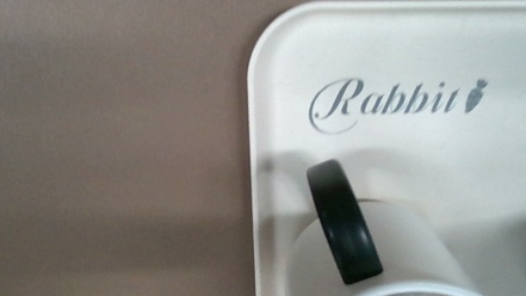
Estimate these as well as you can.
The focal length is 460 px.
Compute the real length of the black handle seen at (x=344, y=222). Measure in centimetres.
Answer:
4.9 cm
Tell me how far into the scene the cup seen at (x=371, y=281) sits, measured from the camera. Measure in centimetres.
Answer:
17.2 cm
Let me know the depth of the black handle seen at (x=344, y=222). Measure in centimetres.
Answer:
17.1 cm
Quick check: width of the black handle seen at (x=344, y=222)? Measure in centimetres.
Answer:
1.6 cm
